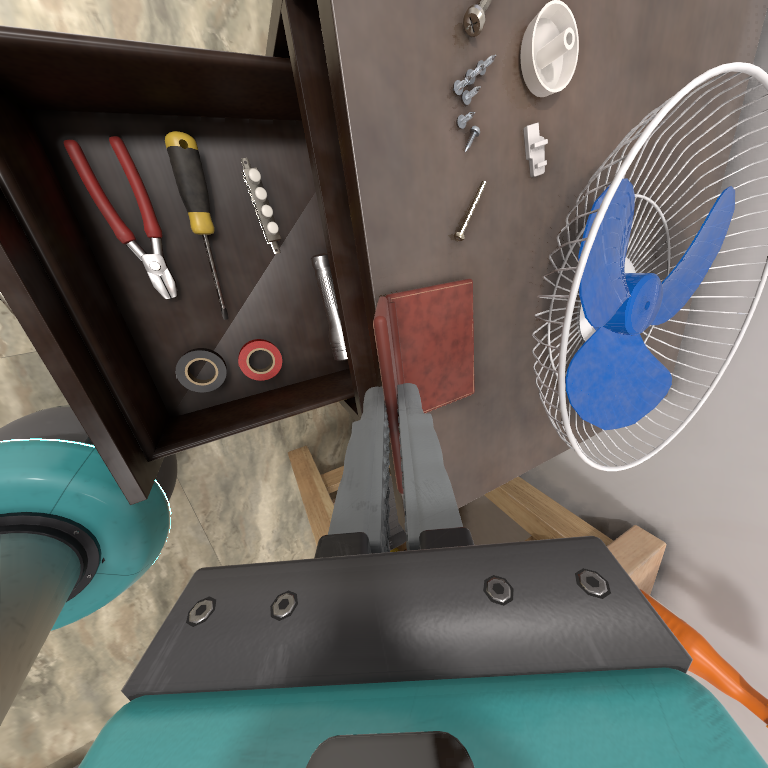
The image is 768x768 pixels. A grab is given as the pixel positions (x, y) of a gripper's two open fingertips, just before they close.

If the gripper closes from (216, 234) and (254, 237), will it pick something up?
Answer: No

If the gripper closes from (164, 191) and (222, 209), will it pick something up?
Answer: Yes

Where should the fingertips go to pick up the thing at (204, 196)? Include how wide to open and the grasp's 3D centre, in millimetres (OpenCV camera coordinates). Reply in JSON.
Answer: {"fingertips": [[167, 214], [230, 206]], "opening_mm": 74, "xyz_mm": [-236, -222, 377]}

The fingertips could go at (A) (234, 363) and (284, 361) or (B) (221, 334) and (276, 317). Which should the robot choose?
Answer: A

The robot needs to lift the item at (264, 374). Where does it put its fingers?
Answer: [[232, 366], [286, 351]]

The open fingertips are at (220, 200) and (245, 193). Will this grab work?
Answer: No

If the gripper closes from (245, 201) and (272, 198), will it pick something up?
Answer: Yes

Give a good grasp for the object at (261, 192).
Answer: [[247, 210], [276, 204]]

